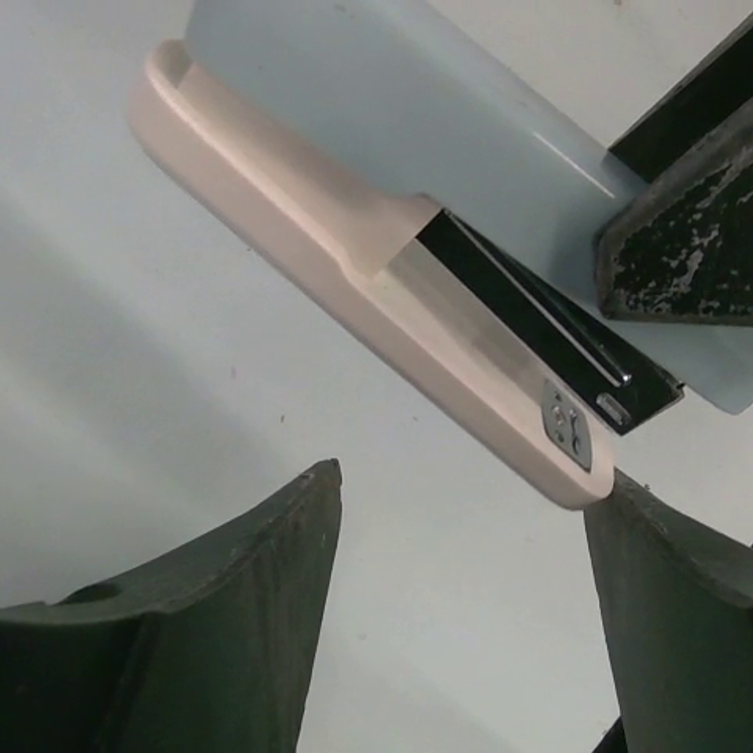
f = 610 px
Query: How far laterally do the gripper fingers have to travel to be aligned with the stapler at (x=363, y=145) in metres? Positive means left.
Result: +0.012
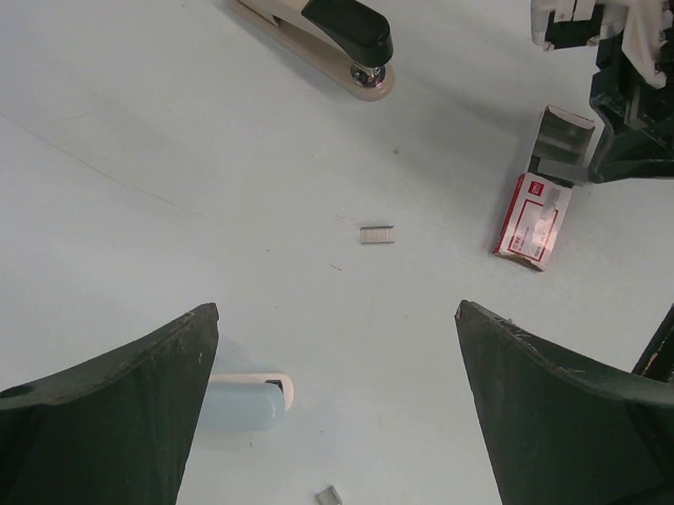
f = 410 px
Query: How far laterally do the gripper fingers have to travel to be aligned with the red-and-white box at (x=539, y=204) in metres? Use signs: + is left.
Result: -0.156
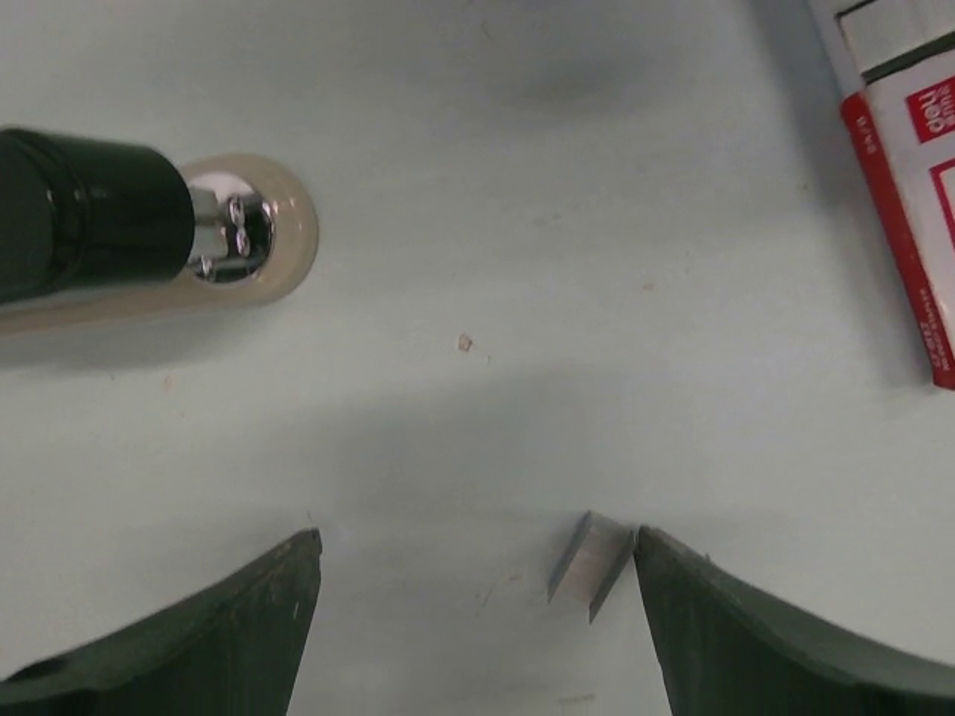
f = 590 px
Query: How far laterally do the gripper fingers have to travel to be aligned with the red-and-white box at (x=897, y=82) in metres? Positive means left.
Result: -0.084
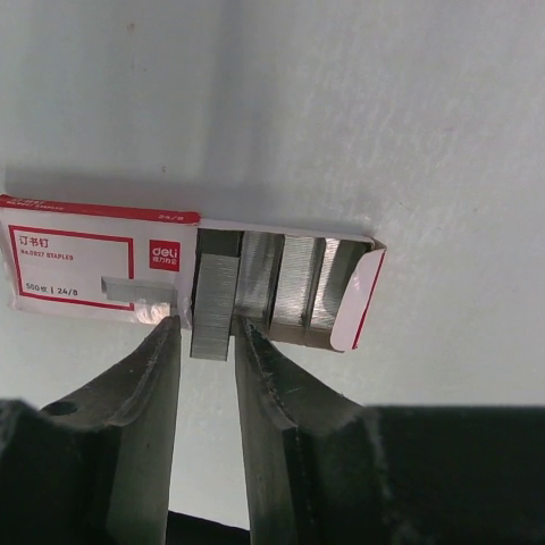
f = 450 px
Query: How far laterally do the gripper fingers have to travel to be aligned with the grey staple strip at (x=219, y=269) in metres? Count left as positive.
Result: -0.004
